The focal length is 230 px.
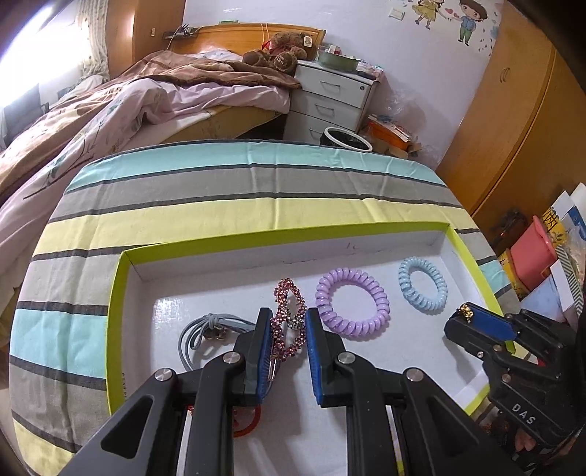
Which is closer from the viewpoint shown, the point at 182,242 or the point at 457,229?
the point at 182,242

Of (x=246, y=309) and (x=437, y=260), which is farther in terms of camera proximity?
(x=437, y=260)

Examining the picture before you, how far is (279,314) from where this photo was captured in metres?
0.130

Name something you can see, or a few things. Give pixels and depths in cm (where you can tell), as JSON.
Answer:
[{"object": "pink rhinestone hair clip", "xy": [289, 322], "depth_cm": 13.0}, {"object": "white tray", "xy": [121, 278], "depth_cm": 10.1}, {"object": "grey hair tie", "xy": [209, 330]}]

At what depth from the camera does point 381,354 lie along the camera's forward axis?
131 millimetres

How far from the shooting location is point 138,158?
0.688 ft

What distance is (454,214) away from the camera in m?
0.266

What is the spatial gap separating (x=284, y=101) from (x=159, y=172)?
0.973m

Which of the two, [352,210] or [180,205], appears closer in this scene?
[180,205]

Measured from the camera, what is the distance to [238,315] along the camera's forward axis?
0.131 meters

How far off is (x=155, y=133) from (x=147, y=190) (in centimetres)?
50.0

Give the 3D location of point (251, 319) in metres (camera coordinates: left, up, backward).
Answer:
(0.024, -0.038, -0.132)

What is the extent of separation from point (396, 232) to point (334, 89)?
106.6 centimetres

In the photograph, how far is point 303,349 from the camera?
4.93 inches

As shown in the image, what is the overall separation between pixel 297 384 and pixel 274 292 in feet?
0.194

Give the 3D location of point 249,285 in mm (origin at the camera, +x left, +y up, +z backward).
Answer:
(27, -19, -144)

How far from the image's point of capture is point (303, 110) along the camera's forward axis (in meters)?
1.016

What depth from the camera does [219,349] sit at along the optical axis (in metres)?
0.116
